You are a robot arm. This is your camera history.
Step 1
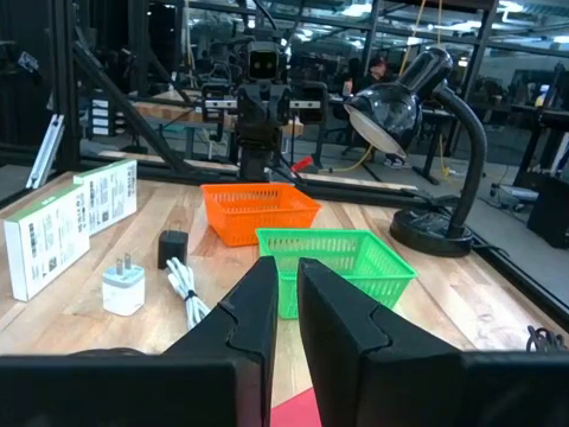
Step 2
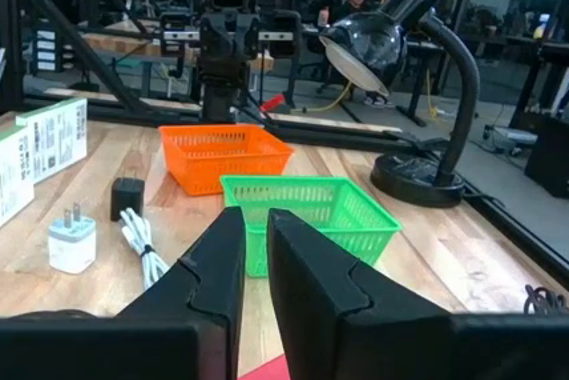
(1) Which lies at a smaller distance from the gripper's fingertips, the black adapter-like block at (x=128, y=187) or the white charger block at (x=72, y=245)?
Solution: The white charger block.
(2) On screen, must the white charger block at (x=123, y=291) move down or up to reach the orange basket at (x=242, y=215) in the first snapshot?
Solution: Up.
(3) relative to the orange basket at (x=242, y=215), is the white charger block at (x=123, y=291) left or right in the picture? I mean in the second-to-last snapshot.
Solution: Left.
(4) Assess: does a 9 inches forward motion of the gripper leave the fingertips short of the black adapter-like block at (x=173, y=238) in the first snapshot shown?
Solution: Yes.
